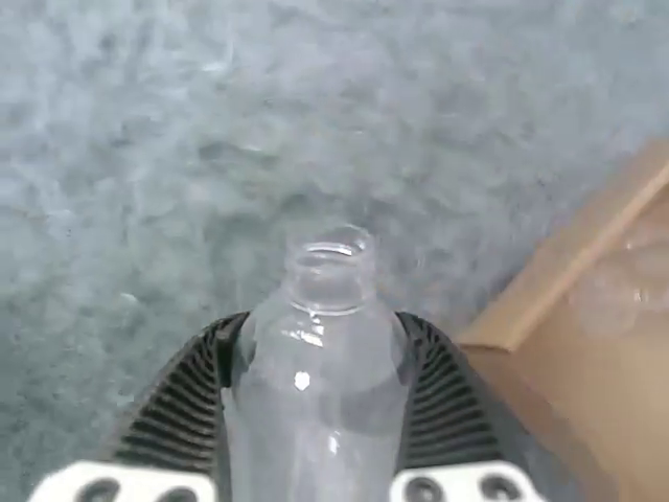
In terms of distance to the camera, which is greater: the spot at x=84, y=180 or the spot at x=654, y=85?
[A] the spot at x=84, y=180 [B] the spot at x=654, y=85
B
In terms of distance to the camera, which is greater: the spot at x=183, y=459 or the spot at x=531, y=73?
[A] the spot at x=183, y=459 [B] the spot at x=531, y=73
B
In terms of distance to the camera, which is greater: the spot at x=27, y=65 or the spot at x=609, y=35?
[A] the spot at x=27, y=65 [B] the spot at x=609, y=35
B
